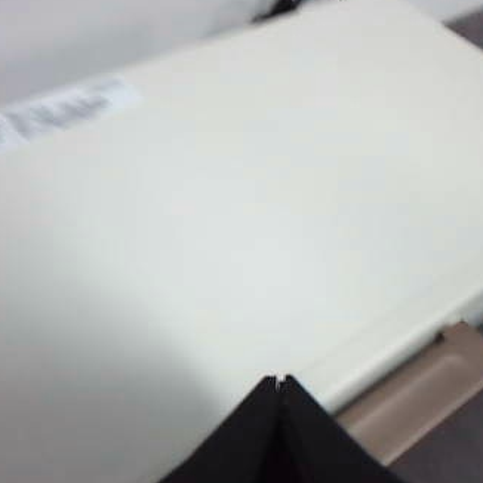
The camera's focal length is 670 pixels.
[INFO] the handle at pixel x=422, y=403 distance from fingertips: 133 mm
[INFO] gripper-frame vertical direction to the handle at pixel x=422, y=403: down
